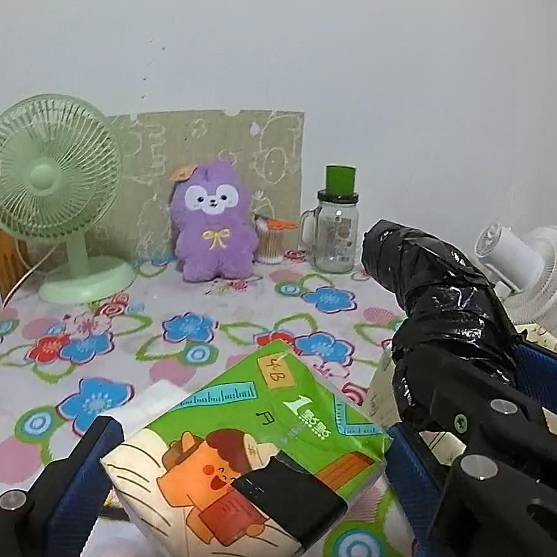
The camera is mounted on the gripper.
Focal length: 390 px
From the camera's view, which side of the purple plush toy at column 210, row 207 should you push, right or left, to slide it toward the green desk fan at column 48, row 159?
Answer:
Right.
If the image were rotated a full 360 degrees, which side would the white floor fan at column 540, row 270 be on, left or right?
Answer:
Right.
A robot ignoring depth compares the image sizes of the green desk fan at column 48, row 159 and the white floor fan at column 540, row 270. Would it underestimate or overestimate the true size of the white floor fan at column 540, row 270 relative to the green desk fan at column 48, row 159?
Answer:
Underestimate.
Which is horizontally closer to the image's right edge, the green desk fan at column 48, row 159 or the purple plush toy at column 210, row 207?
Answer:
The purple plush toy.
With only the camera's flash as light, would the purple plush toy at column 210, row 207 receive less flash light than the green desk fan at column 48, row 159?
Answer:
Yes.
